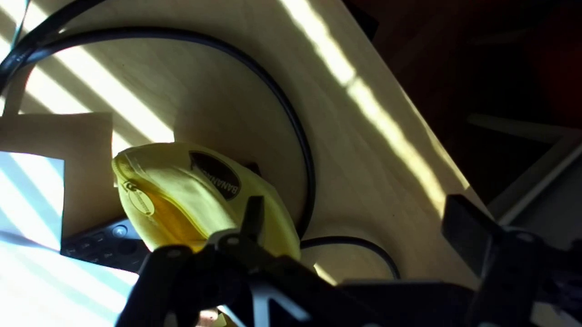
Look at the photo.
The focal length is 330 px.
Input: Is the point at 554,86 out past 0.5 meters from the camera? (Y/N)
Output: Y
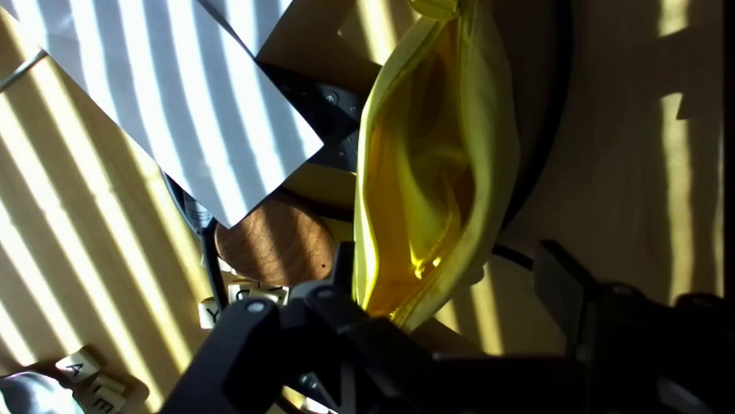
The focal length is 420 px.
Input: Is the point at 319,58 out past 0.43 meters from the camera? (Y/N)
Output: N
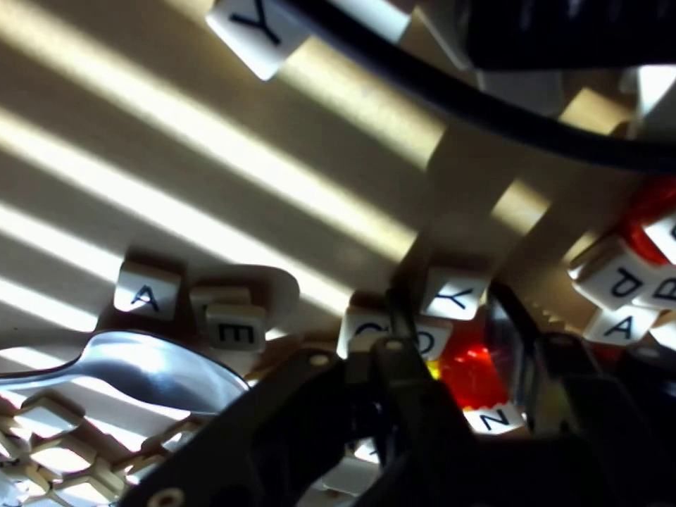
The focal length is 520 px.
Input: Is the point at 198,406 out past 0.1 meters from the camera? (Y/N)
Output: Y
